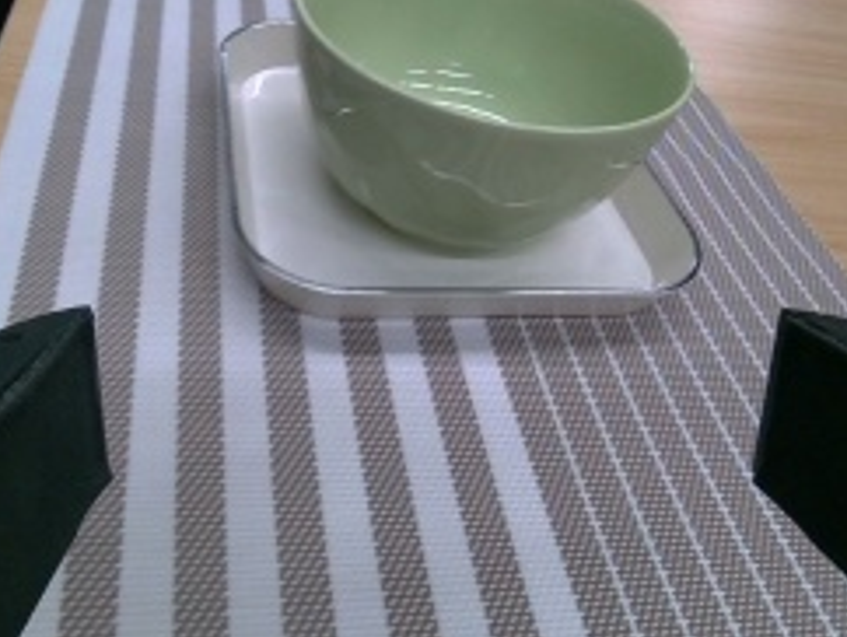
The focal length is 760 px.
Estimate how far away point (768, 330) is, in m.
0.252
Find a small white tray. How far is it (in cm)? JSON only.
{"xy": [334, 264], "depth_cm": 23.6}
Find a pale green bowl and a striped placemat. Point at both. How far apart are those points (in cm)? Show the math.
Pale green bowl: at (502, 78), depth ≈ 28.4 cm
Striped placemat: at (432, 519), depth ≈ 18.3 cm
Gap in the image plane ≈ 14.0 cm
Depth gap = 28.4 − 18.3 = 10.1 cm
Straight-line distance = √(gap in the image plane² + depth gap²) = √(14.0² + 10.1²) = 17.3 cm
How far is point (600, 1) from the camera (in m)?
0.258
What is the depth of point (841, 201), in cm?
31.7
